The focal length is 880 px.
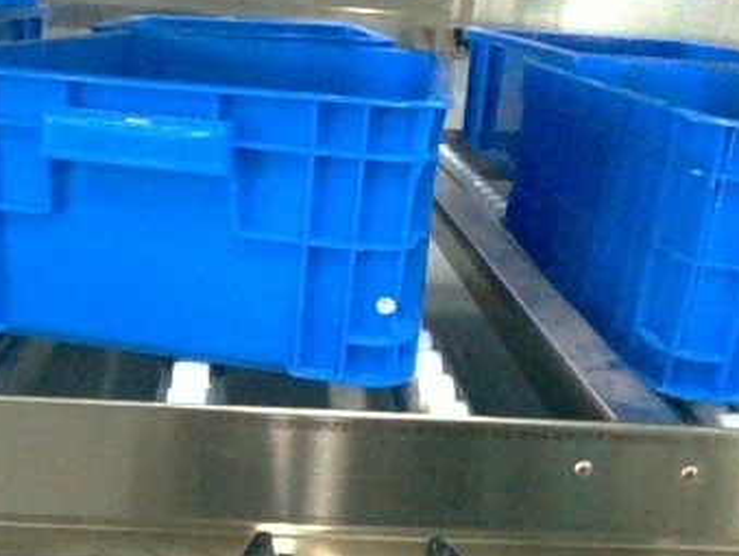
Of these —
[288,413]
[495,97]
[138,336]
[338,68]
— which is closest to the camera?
[288,413]

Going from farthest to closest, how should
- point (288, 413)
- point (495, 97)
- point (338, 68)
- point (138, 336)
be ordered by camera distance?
1. point (495, 97)
2. point (338, 68)
3. point (138, 336)
4. point (288, 413)

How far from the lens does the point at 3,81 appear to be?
45.3 cm

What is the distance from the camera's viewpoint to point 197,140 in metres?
0.44

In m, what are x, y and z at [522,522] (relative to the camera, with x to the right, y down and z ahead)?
(0.079, 0.128, 0.460)

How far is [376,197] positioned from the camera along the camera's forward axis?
0.46 m

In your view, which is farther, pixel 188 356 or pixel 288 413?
pixel 188 356

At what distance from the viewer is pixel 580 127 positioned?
2.192 ft

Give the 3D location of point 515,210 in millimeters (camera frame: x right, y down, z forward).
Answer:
(137, -63, 860)

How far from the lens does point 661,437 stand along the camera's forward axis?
0.45 meters

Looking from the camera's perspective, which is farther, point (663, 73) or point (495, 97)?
point (495, 97)

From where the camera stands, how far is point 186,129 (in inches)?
17.21

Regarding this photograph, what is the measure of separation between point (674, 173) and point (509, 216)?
14.13 inches

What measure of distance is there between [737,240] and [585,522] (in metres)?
0.17

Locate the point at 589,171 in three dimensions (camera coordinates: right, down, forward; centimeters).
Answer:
(15.6, -7.5, 65.2)

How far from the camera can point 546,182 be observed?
76.0cm

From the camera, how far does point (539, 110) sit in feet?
2.57

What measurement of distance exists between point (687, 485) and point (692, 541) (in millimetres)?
39

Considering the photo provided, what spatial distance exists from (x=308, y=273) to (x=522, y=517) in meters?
0.17

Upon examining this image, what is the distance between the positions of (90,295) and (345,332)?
149 millimetres

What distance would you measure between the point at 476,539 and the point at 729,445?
0.14m

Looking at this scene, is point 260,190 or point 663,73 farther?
point 663,73

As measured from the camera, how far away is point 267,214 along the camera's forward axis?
0.47 meters
